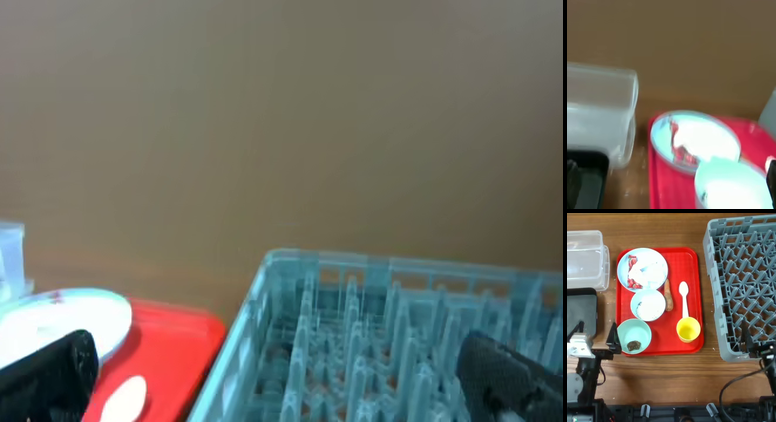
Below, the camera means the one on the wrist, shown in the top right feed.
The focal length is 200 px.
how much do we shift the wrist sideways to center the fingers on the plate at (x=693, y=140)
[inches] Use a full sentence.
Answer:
Taken left-right from the claw, the plate at (x=693, y=140) is located 1.6 inches to the right.
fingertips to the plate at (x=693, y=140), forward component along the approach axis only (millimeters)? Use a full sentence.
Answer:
Along the tool axis, the plate at (x=693, y=140) sits beyond the tool tip by 273 millimeters.
